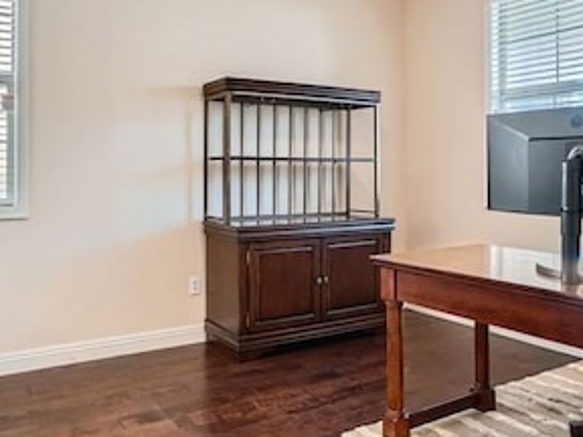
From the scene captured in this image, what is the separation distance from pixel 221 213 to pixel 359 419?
1780 millimetres

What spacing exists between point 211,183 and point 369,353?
5.05 feet

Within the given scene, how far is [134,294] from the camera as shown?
150 inches

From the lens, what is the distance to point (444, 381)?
328cm

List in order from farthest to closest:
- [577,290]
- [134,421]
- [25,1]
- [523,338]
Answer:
[523,338], [25,1], [134,421], [577,290]

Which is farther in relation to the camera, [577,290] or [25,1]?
[25,1]

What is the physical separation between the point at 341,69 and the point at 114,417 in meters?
2.99

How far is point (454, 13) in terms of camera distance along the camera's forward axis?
14.4 feet

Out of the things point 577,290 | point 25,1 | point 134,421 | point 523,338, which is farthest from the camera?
point 523,338

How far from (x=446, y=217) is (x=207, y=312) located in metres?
1.96

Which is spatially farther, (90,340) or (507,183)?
(90,340)

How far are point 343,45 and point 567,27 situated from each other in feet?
5.47

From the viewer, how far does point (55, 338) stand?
359cm

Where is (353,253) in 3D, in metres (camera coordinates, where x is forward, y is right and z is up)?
(4.04, 0.43, -0.23)

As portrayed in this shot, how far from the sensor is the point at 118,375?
11.2 ft

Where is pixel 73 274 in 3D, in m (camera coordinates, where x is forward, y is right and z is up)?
(3.61, -1.32, -0.32)

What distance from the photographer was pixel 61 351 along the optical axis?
141 inches

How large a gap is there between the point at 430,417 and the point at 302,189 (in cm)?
212

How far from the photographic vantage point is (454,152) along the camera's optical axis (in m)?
4.45

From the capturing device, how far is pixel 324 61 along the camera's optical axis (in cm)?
448

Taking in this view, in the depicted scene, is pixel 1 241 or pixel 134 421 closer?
pixel 134 421

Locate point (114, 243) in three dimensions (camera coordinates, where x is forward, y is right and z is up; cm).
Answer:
(372, -111, -15)

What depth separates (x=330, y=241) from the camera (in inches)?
155
